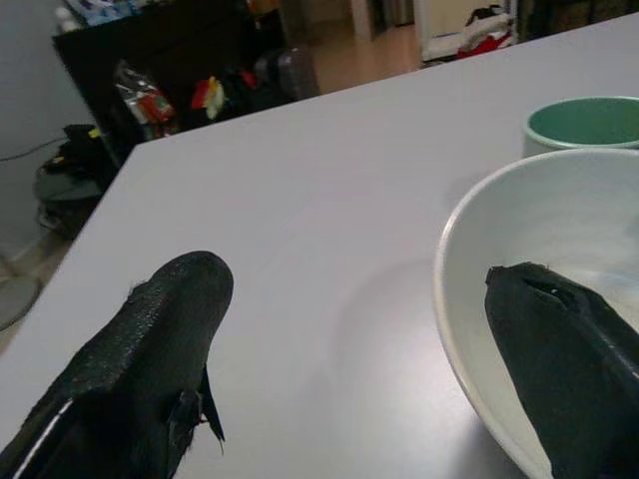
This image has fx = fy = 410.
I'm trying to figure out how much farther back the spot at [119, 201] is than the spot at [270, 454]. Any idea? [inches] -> Around 11.8 in
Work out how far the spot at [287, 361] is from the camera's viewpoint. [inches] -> Around 10.3 in
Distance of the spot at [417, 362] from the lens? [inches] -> Around 9.5 in
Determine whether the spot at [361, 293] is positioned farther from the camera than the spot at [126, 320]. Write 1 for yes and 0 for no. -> 1
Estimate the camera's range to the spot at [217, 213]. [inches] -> Around 17.0 in
